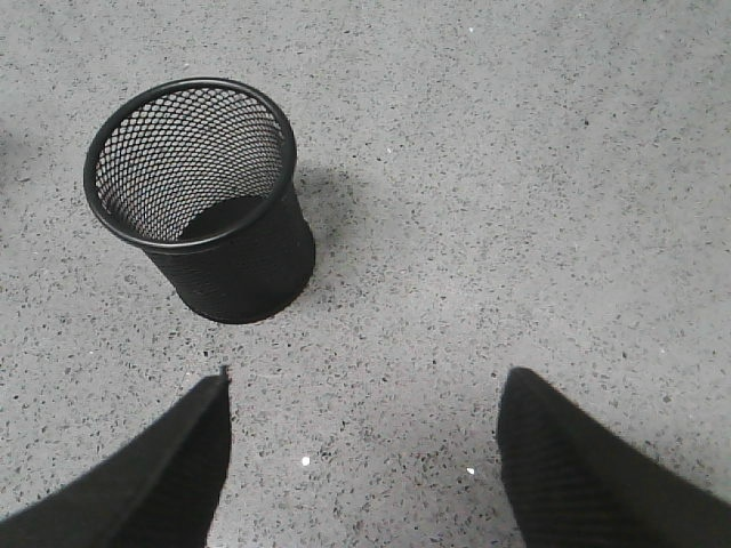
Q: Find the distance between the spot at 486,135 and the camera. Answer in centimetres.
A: 35 cm
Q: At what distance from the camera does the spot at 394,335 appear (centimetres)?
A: 30 cm
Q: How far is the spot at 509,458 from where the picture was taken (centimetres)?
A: 11 cm
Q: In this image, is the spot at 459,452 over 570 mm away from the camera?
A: no
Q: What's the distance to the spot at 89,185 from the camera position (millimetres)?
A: 234 mm
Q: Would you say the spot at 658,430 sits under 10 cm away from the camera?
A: no
